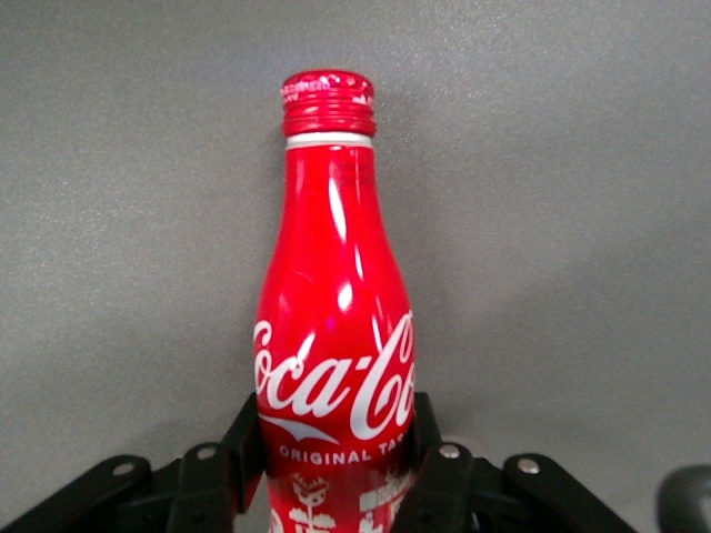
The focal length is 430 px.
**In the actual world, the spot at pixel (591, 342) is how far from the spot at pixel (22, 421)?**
0.221 metres.

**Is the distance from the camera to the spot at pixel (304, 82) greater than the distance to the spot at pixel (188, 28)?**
No.

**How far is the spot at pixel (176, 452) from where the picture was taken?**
0.165 metres.

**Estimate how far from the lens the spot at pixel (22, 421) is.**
0.160 metres.

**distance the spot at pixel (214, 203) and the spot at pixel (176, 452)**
0.098 metres.

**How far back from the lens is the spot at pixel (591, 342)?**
0.168 metres.

